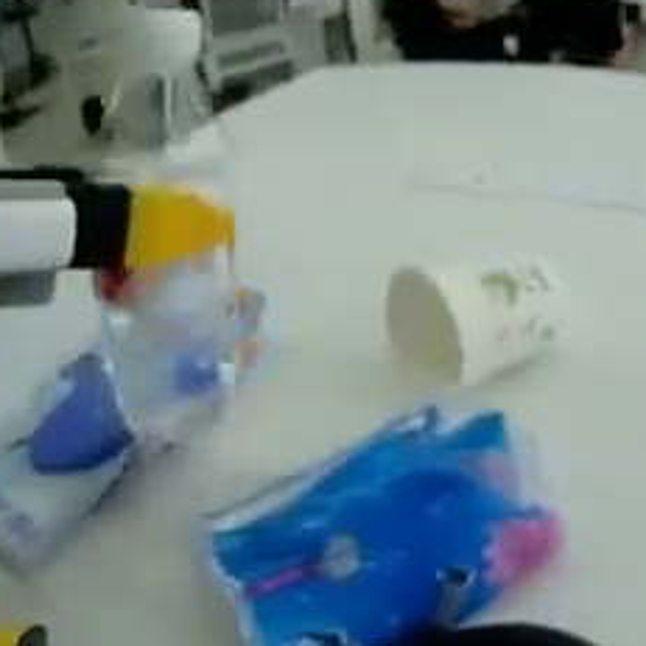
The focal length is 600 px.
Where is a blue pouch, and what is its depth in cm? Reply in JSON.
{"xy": [57, 448], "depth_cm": 29.9}
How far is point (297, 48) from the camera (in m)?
3.215
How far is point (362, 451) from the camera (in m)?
0.260
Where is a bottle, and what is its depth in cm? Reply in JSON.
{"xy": [169, 303], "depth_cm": 20.7}
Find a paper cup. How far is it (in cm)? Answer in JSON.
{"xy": [474, 317], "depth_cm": 26.2}
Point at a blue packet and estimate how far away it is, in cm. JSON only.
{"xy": [384, 541], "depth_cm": 22.1}
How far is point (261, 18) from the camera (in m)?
2.494
